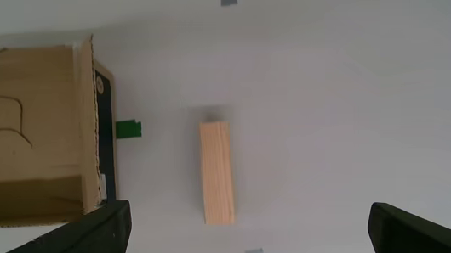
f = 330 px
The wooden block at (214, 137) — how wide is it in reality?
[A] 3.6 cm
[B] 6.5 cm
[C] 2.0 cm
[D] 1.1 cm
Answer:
A
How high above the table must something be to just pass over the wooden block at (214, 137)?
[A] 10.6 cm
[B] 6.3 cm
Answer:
B
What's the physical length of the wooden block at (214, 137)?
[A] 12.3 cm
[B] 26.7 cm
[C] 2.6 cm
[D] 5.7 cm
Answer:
A
